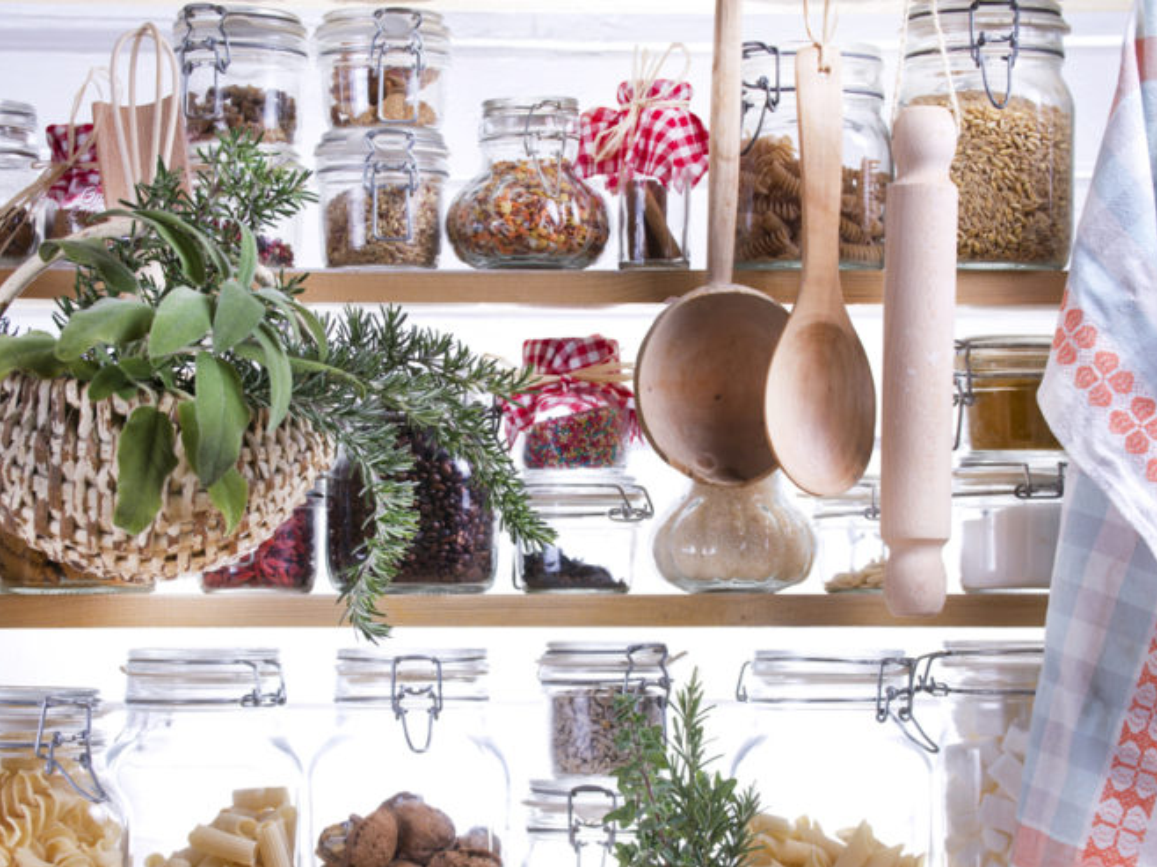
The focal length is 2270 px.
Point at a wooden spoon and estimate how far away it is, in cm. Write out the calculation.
Pixel: (818, 315)
Endpoints: (818, 48), (822, 491)
Size in the image = √((822 - 818)² + (491 - 48)²) = 443 px
Actual size ≈ 24.3 cm
Depth = focal length × actual size / size in the image = 2270 × 24.3 / 443 = 124.5 cm
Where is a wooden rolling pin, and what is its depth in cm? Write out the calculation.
Pixel: (916, 359)
Endpoints: (913, 616), (924, 106)
Size in the image = √((924 - 913)² + (616 - 106)²) = 510 px
Actual size ≈ 27.0 cm
Depth = focal length × actual size / size in the image = 2270 × 27.0 / 510 = 120.2 cm
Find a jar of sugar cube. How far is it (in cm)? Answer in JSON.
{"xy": [990, 839], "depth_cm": 129.5}
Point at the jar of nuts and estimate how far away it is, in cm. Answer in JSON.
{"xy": [408, 836], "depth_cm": 128.6}
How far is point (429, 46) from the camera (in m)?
1.342
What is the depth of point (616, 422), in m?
1.334
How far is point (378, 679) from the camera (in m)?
1.320
